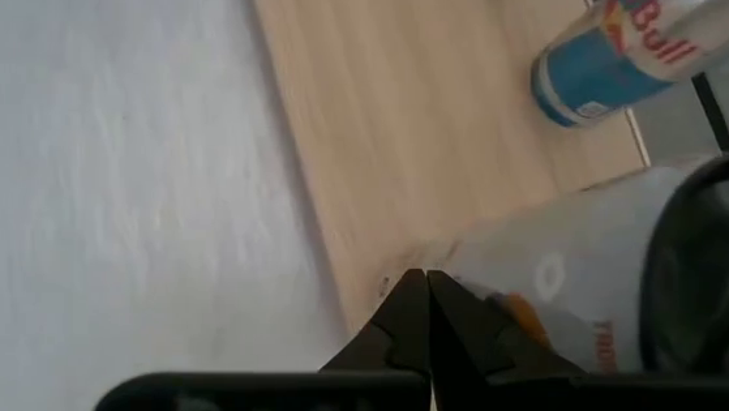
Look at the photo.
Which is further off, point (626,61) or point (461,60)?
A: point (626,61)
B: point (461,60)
B
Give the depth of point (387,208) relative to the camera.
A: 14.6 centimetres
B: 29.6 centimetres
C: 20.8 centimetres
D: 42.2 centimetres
C
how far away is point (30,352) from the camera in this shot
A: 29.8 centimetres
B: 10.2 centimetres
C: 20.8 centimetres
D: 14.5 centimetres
C
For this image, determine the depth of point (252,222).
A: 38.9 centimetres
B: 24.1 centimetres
B
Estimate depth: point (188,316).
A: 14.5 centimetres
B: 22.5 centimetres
B
